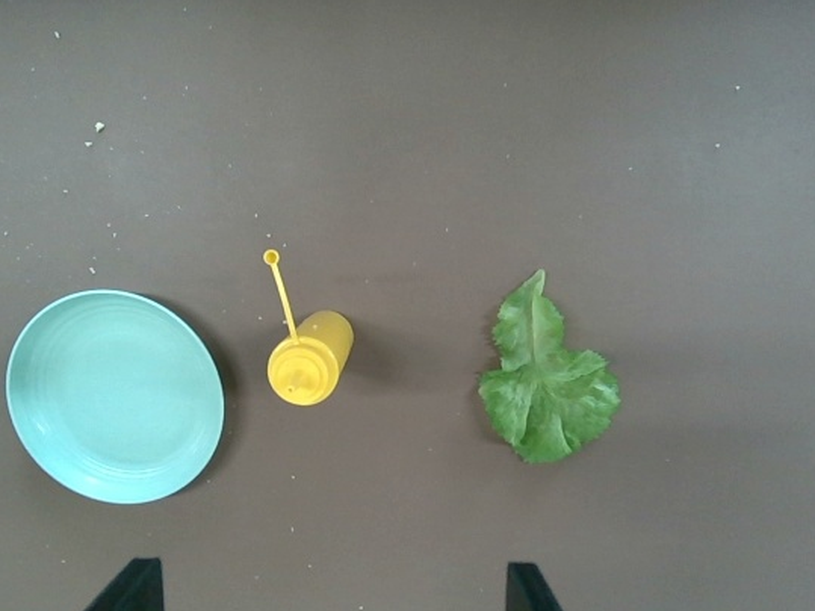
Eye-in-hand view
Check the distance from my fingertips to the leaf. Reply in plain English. About 396 mm from the leaf.
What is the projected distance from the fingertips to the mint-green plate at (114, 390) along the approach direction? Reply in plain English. 380 mm more.
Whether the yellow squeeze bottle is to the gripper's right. no
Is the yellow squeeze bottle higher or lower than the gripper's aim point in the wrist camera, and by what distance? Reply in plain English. 32 mm up in the tool frame.
